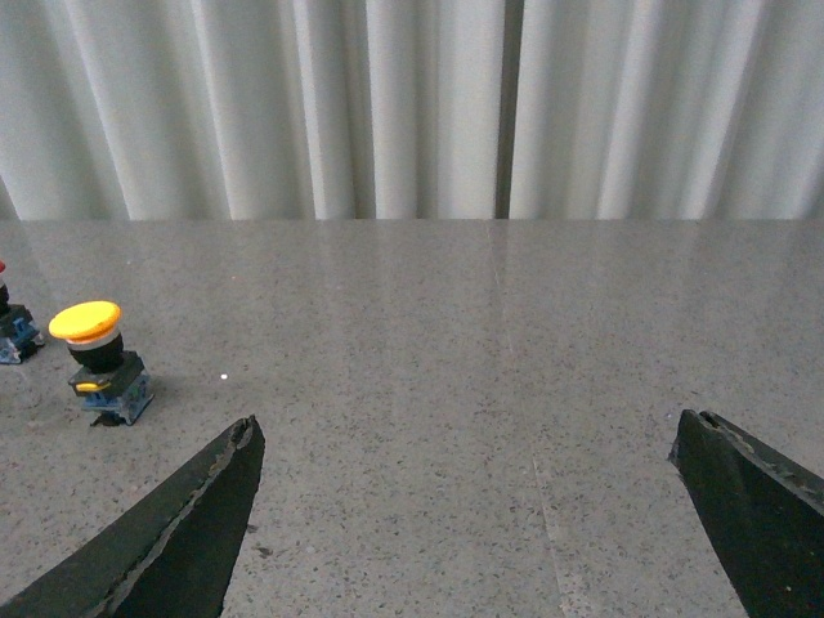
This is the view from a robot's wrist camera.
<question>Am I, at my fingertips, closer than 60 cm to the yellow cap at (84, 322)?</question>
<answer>yes</answer>
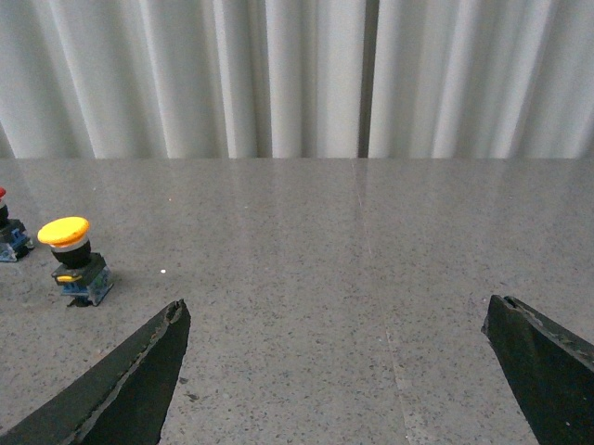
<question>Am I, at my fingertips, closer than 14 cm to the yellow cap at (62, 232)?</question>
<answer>no</answer>
